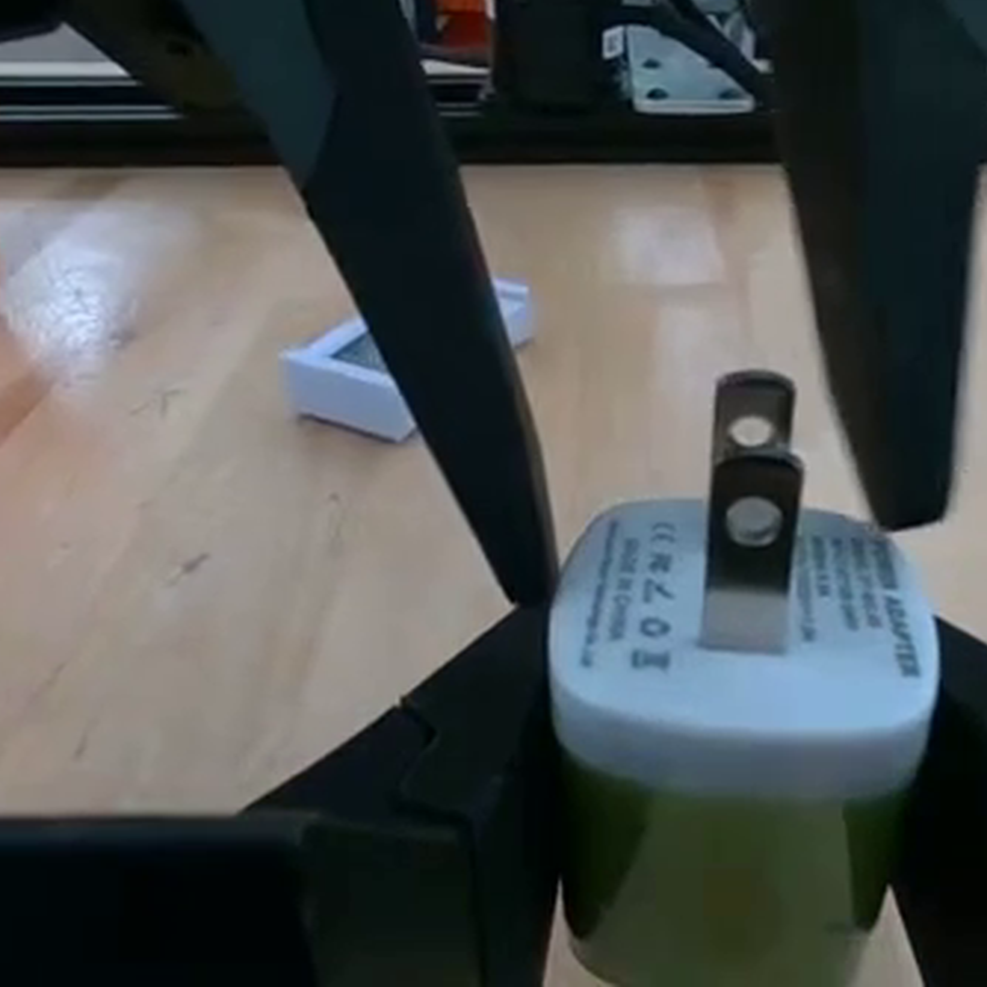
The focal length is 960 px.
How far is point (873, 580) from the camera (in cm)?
8.4
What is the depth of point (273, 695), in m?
0.17
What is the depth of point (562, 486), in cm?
21.7
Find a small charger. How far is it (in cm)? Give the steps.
Position in the image: (743, 707)
Edges: (551, 678), (938, 678)
Apparent size = 938 - 551 = 387 px
Physical size ≈ 3.0 cm
Depth = focal length · physical size / apparent size = 960 · 3.0 / 387 = 7.4 cm
